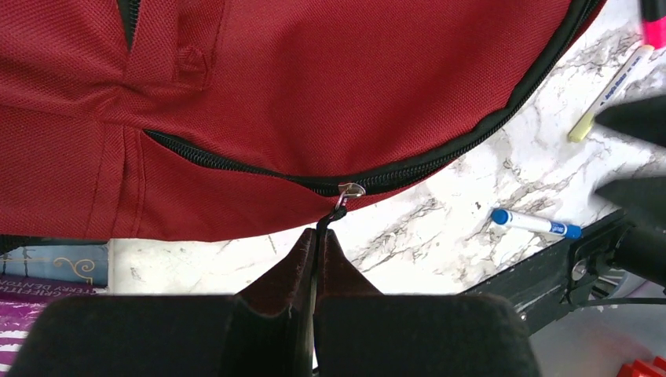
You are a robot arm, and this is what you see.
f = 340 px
Could you figure out which of the surface at 326,64 and the surface at 626,250 is farther away? Reply in plain English. -> The farther one is the surface at 626,250.
Range to the surface at 520,223? In millimeters, please. Reply in plain English. -> I'd estimate 330 millimeters.
Work out whether the surface at 481,147 or the surface at 566,189 is the more distant one. Reply in plain English. -> The surface at 566,189, by depth.
Depth estimate for the surface at 514,78, please. In millimeters, please. Reply in plain English. -> That's 146 millimeters.
Tell me the distance from the viewpoint to the surface at 608,316. In millimeters, please. Reply in plain English. -> 519 millimeters, roughly.
Using depth, how far is the surface at 520,223 from the surface at 566,189? In millimeters, please. Reply in plain English. -> Estimated: 90 millimeters.
